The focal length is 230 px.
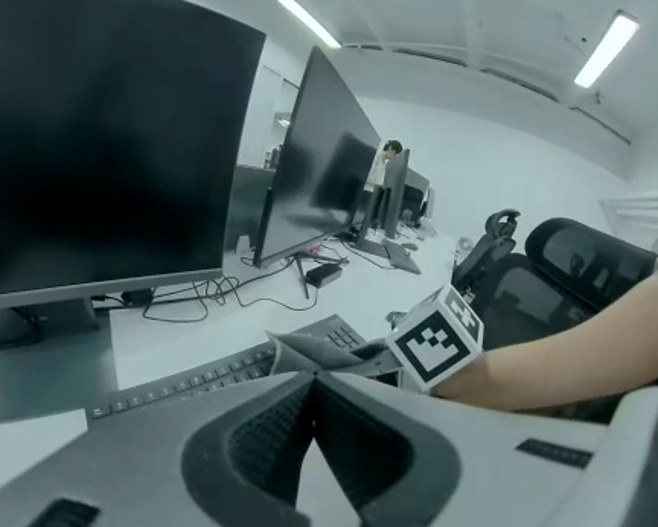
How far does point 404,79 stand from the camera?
10.434 feet

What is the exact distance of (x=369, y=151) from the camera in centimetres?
74.7

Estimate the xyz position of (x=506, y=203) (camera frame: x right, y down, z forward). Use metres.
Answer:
(2.574, -0.856, 2.852)

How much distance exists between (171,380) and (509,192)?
398.6cm

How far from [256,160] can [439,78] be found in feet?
10.638

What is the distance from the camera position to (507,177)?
278.3cm

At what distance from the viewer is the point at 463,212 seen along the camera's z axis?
10.372 feet

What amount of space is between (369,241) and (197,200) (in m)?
1.037

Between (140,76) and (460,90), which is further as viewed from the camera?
(460,90)

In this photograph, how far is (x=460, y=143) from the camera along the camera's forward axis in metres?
3.010

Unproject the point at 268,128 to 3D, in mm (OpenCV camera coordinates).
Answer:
(-902, -2086, 3157)

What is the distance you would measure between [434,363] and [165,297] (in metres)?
0.454

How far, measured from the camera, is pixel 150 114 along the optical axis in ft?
0.525

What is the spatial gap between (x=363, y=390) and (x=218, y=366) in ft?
0.837

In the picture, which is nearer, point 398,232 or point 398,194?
point 398,194

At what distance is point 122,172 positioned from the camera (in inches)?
6.55

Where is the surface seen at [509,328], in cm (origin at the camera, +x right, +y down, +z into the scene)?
(49.8, 17.7, 53.9)

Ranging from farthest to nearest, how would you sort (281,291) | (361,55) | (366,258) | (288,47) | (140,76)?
1. (361,55)
2. (288,47)
3. (366,258)
4. (281,291)
5. (140,76)

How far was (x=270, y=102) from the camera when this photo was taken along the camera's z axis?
2949mm

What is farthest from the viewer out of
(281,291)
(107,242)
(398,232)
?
(398,232)

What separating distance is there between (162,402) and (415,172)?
172.8cm

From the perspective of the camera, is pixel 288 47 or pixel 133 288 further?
pixel 288 47

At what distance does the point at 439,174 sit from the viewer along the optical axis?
323.7cm
